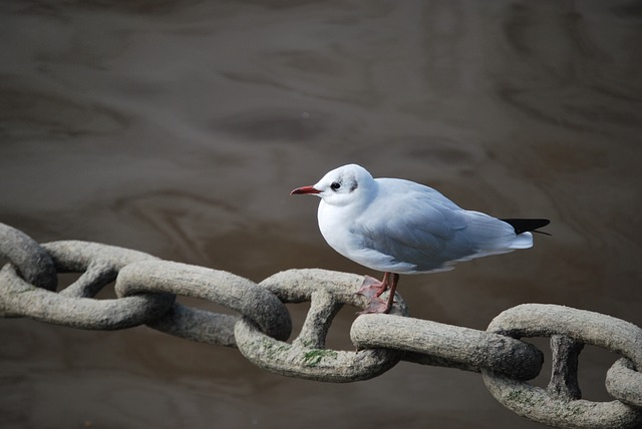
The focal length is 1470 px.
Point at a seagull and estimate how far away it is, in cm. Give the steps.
Pixel: (406, 228)
Edges: (290, 193), (531, 246)
Size in the image = sqrt((531 - 290)^2 + (246 - 193)^2) = 247 px
True size: about 30.0 cm
Depth = focal length * true size / size in the image = 1470 * 30.0 / 247 = 178.5 cm
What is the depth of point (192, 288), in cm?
191.9
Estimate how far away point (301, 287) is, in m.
1.958
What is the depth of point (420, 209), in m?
1.790
